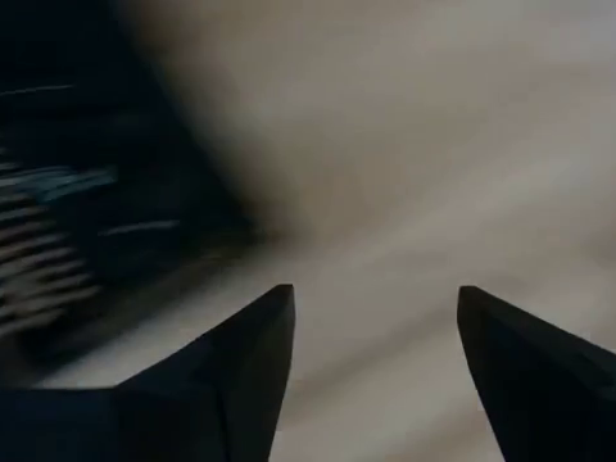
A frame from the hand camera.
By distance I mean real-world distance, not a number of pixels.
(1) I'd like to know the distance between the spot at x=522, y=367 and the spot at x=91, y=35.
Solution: The distance is about 20.4 centimetres.
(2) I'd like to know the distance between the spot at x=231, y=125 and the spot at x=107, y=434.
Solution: The distance is about 17.4 centimetres.
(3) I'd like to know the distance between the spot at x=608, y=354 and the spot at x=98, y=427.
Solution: The distance is about 7.3 centimetres.
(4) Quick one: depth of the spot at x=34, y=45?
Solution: Maybe 18.3 centimetres.
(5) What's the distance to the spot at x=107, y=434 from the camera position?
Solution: The spot at x=107, y=434 sits about 3.7 centimetres away.
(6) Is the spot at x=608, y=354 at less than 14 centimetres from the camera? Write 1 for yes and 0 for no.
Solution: 1
